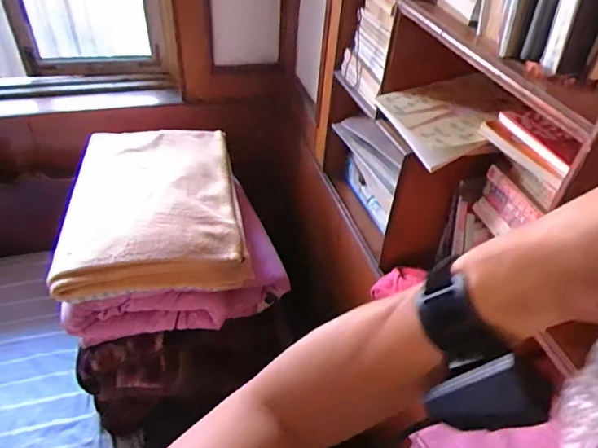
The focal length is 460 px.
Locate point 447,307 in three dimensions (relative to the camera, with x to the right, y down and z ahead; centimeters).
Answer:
(8.8, 5.0, 27.3)

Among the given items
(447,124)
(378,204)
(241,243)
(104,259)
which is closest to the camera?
(447,124)

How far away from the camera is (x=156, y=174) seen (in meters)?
1.071

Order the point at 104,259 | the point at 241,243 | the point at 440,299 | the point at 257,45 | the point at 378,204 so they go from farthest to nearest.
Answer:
1. the point at 257,45
2. the point at 378,204
3. the point at 241,243
4. the point at 104,259
5. the point at 440,299

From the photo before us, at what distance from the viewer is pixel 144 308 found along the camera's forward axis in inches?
37.18

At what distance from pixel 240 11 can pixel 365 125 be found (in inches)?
27.17

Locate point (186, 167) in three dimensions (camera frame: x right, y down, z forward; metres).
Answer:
(-0.267, -0.135, 1.095)

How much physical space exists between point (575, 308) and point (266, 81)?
5.351 ft

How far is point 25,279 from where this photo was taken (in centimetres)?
135.1

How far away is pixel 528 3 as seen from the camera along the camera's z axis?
51.7 centimetres

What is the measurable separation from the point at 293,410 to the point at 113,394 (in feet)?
2.781

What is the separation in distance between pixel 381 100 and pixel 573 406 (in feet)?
2.219

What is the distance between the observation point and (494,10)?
1.912 ft

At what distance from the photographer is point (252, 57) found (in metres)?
1.592

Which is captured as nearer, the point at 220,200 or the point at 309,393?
the point at 309,393

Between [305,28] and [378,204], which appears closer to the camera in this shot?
[378,204]

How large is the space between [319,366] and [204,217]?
2.225ft

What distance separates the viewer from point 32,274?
1371mm

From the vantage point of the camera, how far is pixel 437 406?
10.88 inches

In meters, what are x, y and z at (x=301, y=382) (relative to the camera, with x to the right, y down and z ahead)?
(0.002, 0.112, 0.325)

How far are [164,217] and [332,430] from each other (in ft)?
2.279

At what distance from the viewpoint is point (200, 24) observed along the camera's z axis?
1.391m

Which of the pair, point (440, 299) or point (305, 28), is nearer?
point (440, 299)
